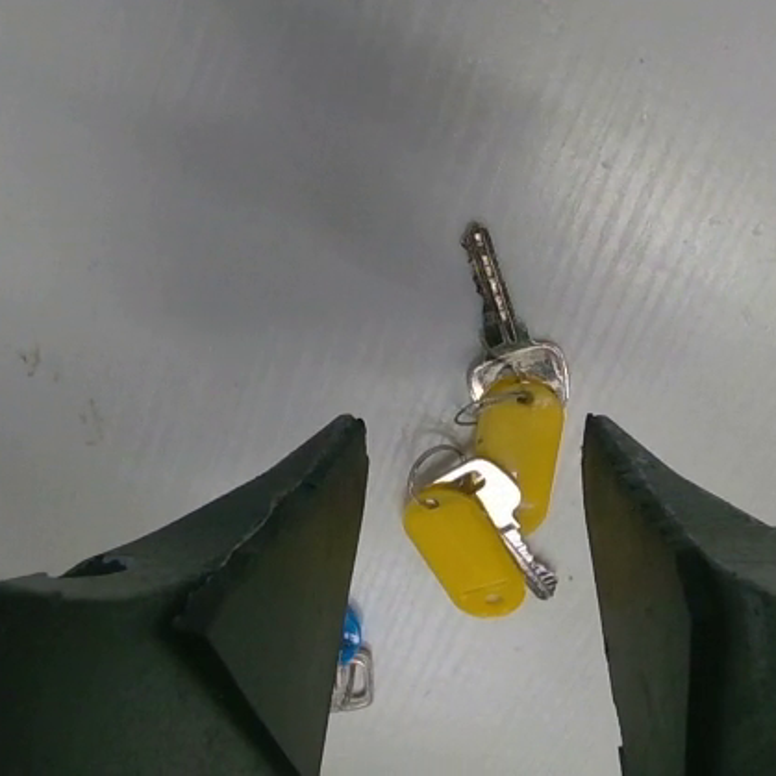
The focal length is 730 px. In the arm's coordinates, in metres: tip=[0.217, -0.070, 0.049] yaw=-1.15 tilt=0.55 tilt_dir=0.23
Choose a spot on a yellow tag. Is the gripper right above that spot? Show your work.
Yellow tag: pixel (519, 428)
Spot straight below the gripper: (462, 363)
Error right in the picture ≈ 0.015 m
Error up in the picture ≈ -0.016 m
Picture right, in the arm's axes = (cos(yaw), sin(yaw)) = (cos(-1.15), sin(-1.15)) = (0.408, -0.913)
Picture up, in the arm's axes = (-sin(yaw), cos(yaw)) = (0.913, 0.408)
Move = error right · picture right + error up · picture up = 0.015 · (0.408, -0.913) + (-0.016) · (0.913, 0.408) = (-0.008, -0.020) m
Goal = tip + move = (0.217, -0.070) + (-0.008, -0.020) = (0.209, -0.090) m
Distance to move = √((-0.008)² + (-0.020)²) = 0.022 m
Lined up (within 0.02 m)? 0.022 ≥ 0.02, so no
